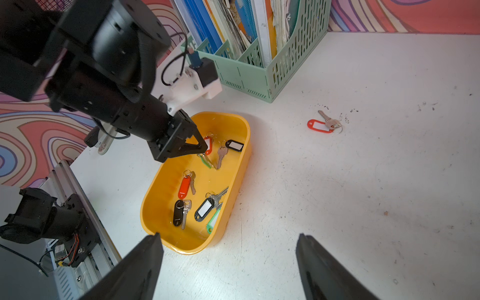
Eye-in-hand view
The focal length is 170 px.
<question>right of the claw: the mint file organiser located at (259, 77)? (yes/no)</question>
<answer>yes</answer>
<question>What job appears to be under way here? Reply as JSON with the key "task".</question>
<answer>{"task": "moving tagged keys into or out of a yellow bin"}</answer>
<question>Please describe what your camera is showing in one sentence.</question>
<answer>A black robot arm reaches into a yellow-orange bin holding tagged keys on a white table, with another tagged key lying on the table and a pale green file holder behind.</answer>
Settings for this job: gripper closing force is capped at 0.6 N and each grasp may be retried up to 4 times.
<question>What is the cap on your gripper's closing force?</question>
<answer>The gripper's closing force is capped at 0.6 N.</answer>
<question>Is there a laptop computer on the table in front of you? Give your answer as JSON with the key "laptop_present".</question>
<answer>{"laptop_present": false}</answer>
<question>How far is it, along the gripper's heading, from the fingertips to the mint file organiser located at (259, 77)?</question>
<answer>about 328 mm</answer>
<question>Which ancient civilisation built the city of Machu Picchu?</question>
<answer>Machu Picchu was built by the Inca.</answer>
